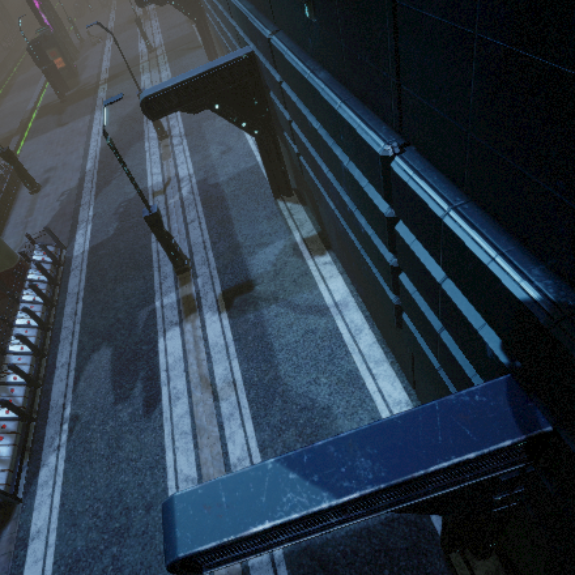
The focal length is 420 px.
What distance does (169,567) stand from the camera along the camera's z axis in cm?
356

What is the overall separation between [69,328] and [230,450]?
7.85m

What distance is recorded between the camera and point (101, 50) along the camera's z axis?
40.8m

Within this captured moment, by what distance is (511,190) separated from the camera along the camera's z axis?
341cm

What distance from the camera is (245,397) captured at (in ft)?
33.5

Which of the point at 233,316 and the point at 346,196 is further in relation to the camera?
the point at 233,316

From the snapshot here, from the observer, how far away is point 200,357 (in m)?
11.4

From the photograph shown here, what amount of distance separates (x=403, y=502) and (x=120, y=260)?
561 inches

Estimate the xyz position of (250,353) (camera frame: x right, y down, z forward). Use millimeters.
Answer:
(-1030, 1809, 11124)

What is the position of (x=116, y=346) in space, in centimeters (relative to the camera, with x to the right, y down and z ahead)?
(-532, 188, 1254)

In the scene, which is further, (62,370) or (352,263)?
(62,370)

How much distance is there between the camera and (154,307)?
13.3m

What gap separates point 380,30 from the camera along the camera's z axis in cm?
460

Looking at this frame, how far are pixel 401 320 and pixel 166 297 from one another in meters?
8.52

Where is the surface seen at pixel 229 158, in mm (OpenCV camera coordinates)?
(-2657, -5675, 18881)

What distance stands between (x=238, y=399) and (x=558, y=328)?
817 cm

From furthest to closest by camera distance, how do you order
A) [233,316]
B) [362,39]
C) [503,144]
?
[233,316] → [362,39] → [503,144]

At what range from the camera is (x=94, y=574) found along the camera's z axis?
8.12 m

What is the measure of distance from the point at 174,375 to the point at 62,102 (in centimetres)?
3040

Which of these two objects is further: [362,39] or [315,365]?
[315,365]

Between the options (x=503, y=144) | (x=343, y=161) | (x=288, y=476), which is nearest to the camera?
(x=503, y=144)

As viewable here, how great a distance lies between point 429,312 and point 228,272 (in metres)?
8.77

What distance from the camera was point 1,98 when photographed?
44.1m
